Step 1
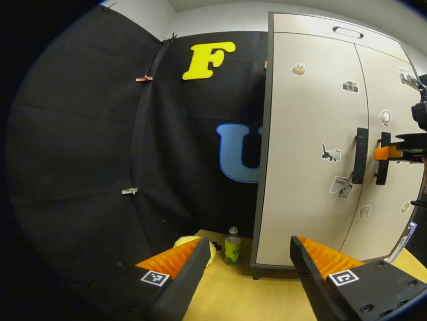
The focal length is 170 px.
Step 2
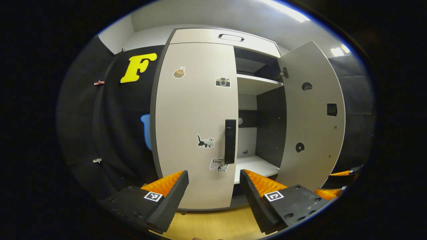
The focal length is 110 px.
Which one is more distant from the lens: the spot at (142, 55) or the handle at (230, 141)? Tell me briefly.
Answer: The spot at (142, 55).
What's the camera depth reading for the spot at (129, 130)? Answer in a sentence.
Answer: The spot at (129, 130) sits about 0.586 m away.
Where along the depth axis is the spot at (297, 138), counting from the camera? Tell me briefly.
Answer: 0.304 m or so.
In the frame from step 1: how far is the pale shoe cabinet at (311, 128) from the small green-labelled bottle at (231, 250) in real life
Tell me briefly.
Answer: Around 0.597 m.
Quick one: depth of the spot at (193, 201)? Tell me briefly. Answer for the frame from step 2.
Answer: Roughly 0.322 m from the viewpoint.
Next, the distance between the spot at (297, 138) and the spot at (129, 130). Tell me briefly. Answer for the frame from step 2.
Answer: Approximately 0.951 m.
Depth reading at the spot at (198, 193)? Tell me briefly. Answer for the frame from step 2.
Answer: Roughly 0.320 m.
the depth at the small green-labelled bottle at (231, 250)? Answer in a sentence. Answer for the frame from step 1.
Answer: It's roughly 0.595 m from the lens.
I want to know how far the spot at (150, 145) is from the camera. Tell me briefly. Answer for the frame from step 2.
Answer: Maybe 0.627 m.
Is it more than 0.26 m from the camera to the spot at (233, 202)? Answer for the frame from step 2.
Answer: yes
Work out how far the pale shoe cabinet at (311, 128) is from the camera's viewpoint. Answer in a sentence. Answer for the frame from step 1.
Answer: I'd estimate 0.329 m.
